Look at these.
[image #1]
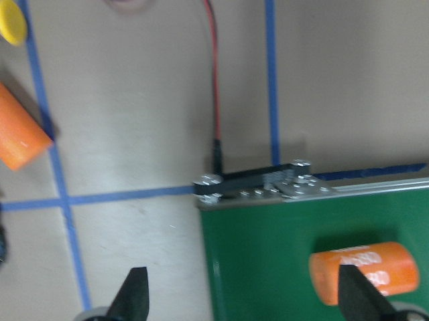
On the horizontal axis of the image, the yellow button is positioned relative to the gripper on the left.
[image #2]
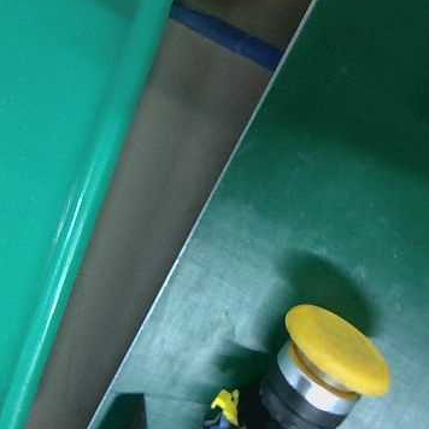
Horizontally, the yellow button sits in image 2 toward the right.
